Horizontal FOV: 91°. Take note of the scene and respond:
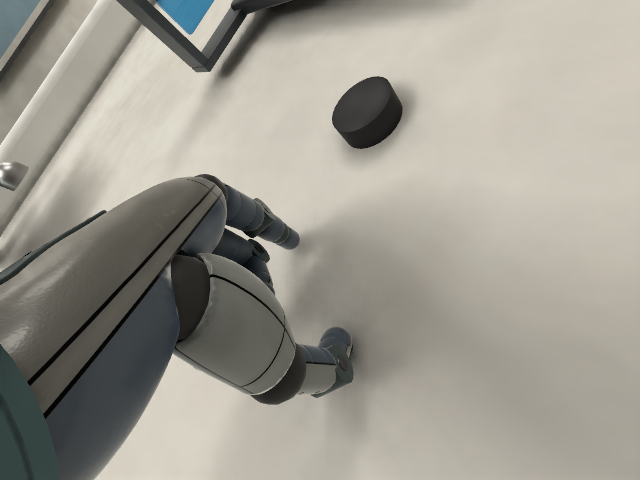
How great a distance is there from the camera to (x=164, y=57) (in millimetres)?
710

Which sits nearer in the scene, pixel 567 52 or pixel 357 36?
pixel 567 52

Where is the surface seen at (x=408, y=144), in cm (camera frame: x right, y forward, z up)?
(5.4, 19.4, 5.8)

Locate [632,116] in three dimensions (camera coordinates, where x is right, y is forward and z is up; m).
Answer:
(0.128, 0.130, 0.051)

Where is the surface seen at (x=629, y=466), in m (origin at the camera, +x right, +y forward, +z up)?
(0.092, 0.094, -0.067)

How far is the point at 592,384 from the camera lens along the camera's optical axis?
10.6 centimetres

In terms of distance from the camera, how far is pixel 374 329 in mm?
159

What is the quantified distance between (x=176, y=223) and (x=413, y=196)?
13.0cm

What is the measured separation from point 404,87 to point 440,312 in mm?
155

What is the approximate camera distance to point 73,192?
2.323 ft

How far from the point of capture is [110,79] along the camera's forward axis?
108.2 cm

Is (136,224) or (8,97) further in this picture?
(8,97)

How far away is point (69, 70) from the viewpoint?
107.8 centimetres

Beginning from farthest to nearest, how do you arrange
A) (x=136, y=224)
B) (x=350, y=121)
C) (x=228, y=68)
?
1. (x=228, y=68)
2. (x=350, y=121)
3. (x=136, y=224)

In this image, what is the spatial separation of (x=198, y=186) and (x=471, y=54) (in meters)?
0.184

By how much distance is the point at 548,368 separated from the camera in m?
0.114

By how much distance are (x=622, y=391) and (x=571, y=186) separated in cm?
7.8

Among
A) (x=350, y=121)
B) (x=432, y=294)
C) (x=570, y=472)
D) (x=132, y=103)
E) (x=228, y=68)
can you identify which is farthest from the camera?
(x=132, y=103)

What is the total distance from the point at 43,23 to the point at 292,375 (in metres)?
7.726

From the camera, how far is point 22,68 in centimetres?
524.2

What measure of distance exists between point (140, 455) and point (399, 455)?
197mm

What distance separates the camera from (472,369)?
0.128 m
